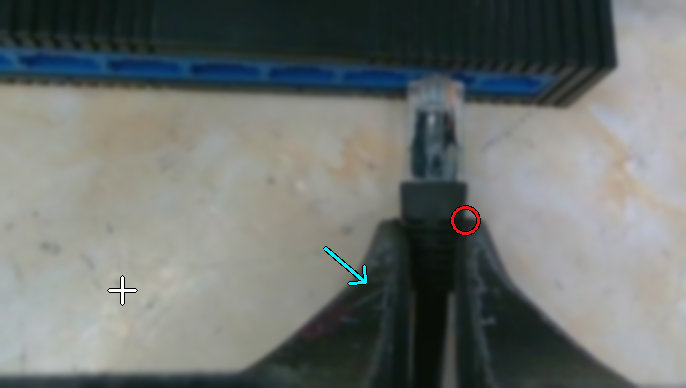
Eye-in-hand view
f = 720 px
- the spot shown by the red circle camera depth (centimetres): 14.2
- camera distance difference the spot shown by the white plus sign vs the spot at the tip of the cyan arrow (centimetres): 3.7
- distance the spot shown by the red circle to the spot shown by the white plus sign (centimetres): 6.7
